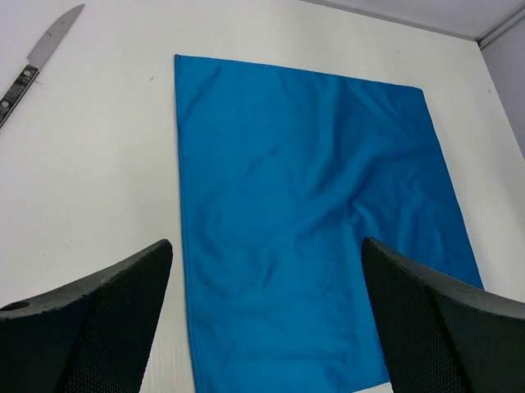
Prompt: I'm aiming for the table knife at (37, 61): left or right from here?
Response: Left

Prompt: What's the camera depth reading for the table knife at (37, 61)? In millimetres, please.
Response: Around 380 millimetres

